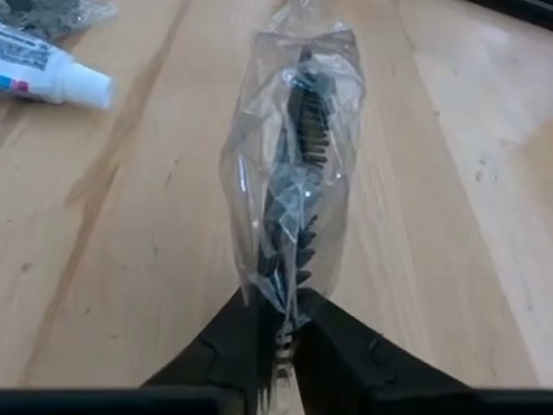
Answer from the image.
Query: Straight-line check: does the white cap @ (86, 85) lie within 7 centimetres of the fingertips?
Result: nope
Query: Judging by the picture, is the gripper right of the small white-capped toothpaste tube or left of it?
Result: right
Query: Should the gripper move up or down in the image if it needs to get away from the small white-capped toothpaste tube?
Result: down
